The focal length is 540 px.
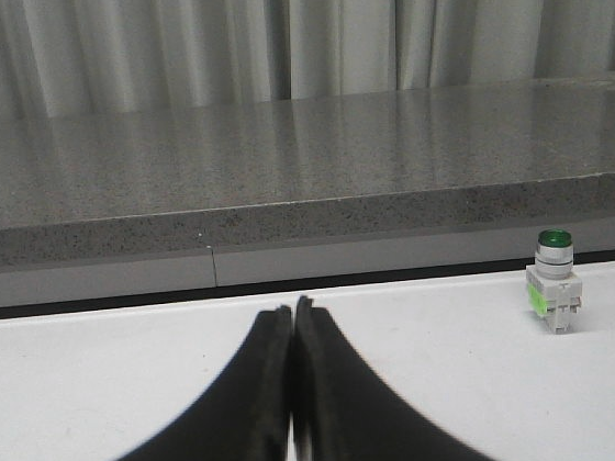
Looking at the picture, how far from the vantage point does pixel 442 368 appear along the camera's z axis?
42.1 cm

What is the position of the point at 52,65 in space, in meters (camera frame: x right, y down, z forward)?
(-0.484, -0.313, 1.008)

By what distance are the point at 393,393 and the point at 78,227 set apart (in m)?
0.474

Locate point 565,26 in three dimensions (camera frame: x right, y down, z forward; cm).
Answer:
(54.2, -42.9, 115.1)

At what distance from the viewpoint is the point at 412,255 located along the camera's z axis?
0.547 meters

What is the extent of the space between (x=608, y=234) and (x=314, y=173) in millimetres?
299

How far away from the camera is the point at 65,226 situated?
0.498 m

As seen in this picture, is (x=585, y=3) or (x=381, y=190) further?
(x=585, y=3)

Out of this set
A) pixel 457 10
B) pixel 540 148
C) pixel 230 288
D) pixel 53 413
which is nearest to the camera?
pixel 53 413

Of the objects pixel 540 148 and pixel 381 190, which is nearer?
pixel 381 190

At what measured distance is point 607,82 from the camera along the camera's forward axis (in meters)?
0.984

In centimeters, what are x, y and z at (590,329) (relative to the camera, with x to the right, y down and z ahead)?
(23.2, 8.1, 45.4)

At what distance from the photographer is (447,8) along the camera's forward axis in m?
1.057

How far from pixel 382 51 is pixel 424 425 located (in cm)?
108.1

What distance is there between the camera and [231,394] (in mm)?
83

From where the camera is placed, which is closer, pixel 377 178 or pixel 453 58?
pixel 377 178

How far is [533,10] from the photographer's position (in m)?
1.094

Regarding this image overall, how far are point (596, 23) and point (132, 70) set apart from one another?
37.86 inches

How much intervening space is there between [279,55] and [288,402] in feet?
3.375

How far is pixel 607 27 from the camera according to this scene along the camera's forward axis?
114.9cm

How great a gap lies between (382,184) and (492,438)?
259 mm

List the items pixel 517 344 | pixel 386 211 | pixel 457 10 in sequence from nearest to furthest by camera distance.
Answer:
pixel 517 344, pixel 386 211, pixel 457 10

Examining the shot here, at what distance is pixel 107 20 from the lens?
979 millimetres
